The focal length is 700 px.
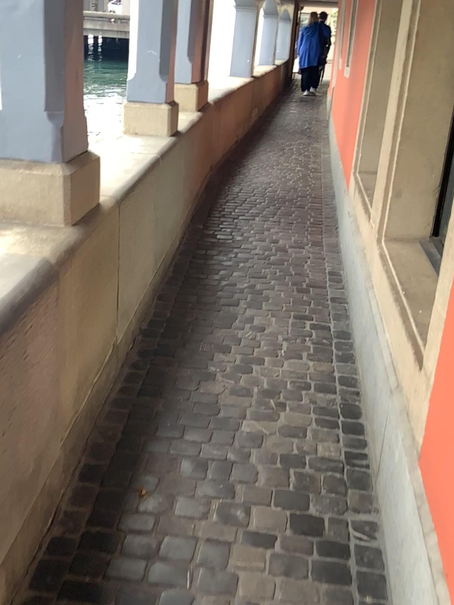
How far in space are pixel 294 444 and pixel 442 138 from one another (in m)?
1.25

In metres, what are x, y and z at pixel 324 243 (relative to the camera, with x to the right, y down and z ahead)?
(0.62, -0.37, 4.46)

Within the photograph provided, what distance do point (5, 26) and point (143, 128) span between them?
1.88 metres

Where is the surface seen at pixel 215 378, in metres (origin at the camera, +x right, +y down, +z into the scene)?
(-0.05, 0.30, 2.80)

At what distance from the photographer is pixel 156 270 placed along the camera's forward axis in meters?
3.77

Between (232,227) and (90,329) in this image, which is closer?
(90,329)

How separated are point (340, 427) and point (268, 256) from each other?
1844mm

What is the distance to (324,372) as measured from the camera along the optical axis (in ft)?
9.53

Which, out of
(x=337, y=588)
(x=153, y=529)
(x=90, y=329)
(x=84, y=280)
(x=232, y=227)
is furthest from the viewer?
(x=232, y=227)

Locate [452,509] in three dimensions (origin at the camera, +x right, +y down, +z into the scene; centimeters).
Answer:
(41, 38, 131)

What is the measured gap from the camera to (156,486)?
2.13 metres

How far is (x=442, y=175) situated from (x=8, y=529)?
1.87m

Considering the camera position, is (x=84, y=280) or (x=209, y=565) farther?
(x=84, y=280)

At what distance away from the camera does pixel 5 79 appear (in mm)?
1965

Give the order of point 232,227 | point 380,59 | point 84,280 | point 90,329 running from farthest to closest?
point 232,227 > point 380,59 > point 90,329 > point 84,280

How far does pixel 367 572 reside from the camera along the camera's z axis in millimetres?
1858

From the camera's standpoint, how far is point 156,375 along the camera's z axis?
9.18ft

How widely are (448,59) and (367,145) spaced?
1466 millimetres

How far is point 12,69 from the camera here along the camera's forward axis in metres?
1.96

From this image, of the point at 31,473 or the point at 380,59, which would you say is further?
the point at 380,59

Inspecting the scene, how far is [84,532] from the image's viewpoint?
193 cm

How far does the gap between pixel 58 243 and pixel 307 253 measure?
255 centimetres

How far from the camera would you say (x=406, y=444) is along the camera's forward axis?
1776 millimetres
